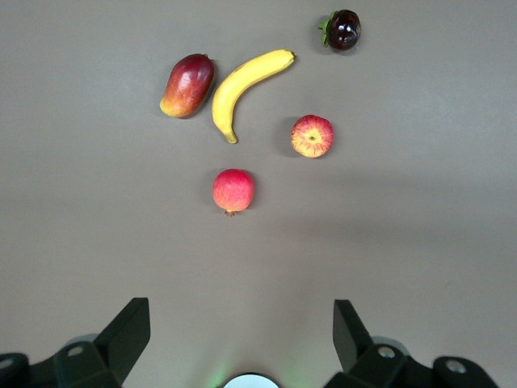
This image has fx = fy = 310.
> Find the left/right offset of the apple @ (313, 131) relative to the tips of the gripper. [cm] Roughly is fine. Spell it out.
Ten centimetres to the right.
> How far forward is the apple @ (313, 131), measured from the fingertips along where the gripper points, in cm? Roughly is fine. Spell it out.
Thirty-eight centimetres.
> Find how much the apple @ (313, 131) is above or below the end effector axis, per the wrist camera. [cm] Roughly is fine. Spell it out.
Fourteen centimetres up.
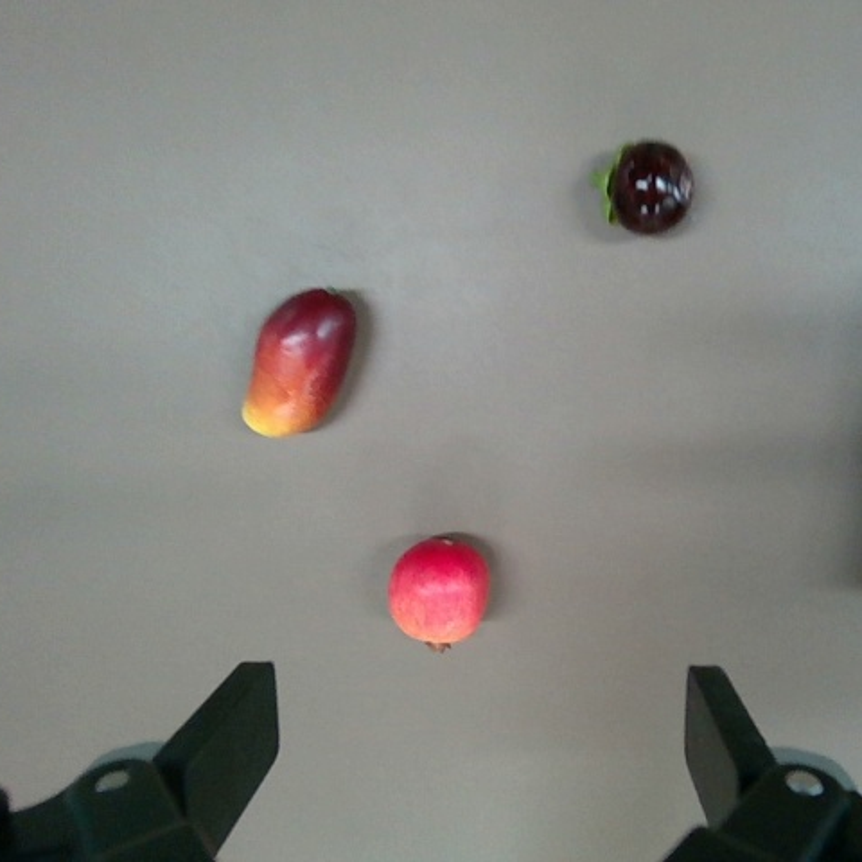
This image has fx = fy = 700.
> Find the left/right offset of the reddish fruit @ (306, 342) relative to the tips of the gripper. [cm] Roughly is fine. Spell it out.
Fourteen centimetres to the left.
> How far forward is the reddish fruit @ (306, 342), measured from the fingertips along where the gripper points, in cm? Roughly is fine. Spell it out.
Thirty-three centimetres.
> Find how much the reddish fruit @ (306, 342) is above or below the end effector axis, per the wrist camera. [cm] Roughly is fine. Spell it out.
Ten centimetres up.
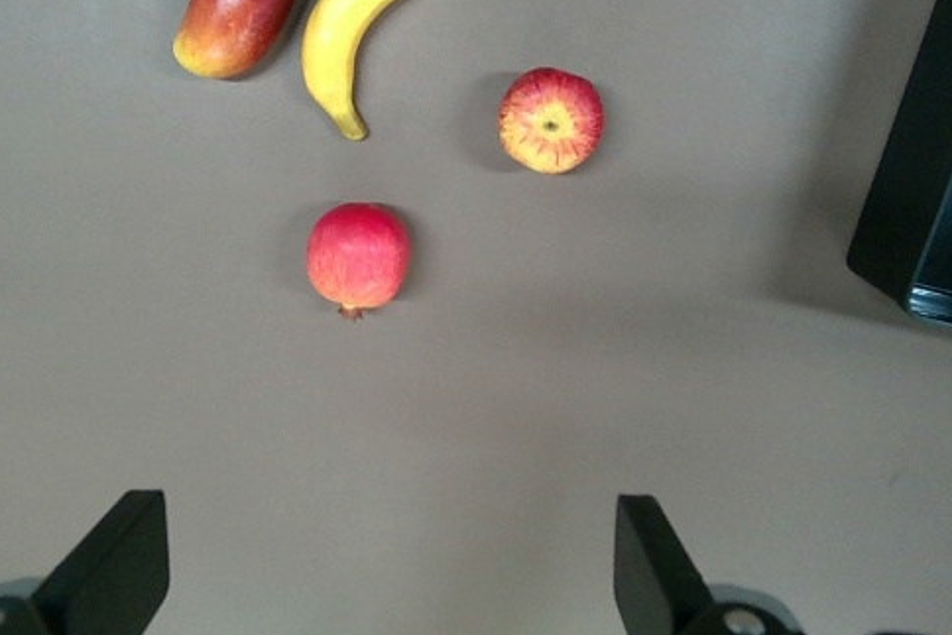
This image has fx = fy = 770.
> Find the left/right offset of the apple @ (553, 109) relative to the tips of the gripper. [cm] Roughly is fine. Spell it out.
Nine centimetres to the right.
> How far forward is the apple @ (553, 109), measured from the fingertips along where the gripper points, in cm? Roughly is fine. Spell it out.
Thirty-seven centimetres.
> Find how much the apple @ (553, 109) is above or below the end effector axis, per the wrist camera. [cm] Roughly is fine. Spell it out.
Twelve centimetres up.
